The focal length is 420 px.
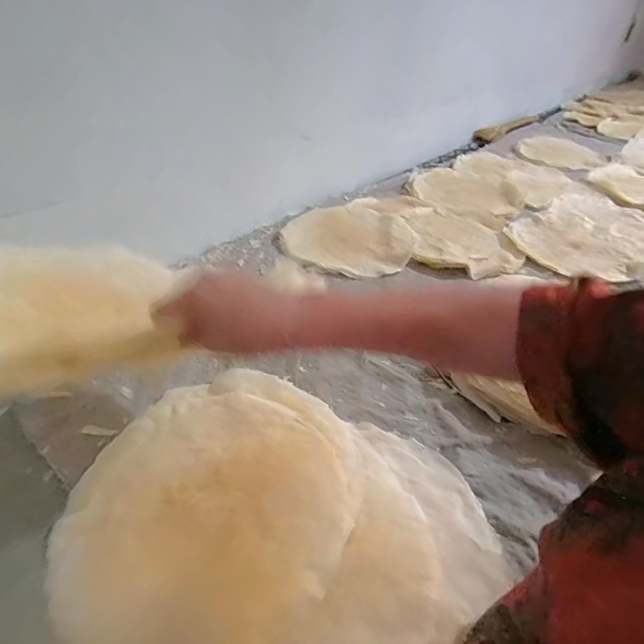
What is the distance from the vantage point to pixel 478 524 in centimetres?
57.5

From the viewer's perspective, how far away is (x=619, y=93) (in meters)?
2.132

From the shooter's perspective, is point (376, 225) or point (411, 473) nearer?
point (411, 473)

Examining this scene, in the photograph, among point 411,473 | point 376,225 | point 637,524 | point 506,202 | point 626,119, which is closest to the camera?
point 637,524

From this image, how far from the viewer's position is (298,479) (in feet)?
1.988

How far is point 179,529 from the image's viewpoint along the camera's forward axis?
53.5 centimetres

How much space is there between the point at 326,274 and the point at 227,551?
27.33 inches

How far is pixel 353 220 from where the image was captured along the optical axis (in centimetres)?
127.0

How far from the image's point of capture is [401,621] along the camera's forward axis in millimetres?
474

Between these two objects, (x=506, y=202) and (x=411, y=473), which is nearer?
(x=411, y=473)

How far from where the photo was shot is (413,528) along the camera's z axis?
1.860 feet

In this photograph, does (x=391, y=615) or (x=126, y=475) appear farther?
(x=126, y=475)

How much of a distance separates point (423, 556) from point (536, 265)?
878mm

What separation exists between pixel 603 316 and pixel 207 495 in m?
0.516

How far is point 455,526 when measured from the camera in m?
0.574

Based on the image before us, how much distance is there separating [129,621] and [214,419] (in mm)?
292

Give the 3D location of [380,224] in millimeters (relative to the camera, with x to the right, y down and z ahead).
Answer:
(173, -292, 1241)

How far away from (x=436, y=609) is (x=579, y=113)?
2.324 m

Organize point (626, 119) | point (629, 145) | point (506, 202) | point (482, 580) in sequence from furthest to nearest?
point (626, 119) > point (629, 145) > point (506, 202) > point (482, 580)

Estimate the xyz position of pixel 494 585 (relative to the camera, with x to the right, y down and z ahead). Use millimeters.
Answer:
(212, 325, 514)

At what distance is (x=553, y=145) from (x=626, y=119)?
51.7cm

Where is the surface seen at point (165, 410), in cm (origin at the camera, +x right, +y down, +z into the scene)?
(-26.6, 15.0, 70.8)

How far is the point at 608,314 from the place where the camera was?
300mm
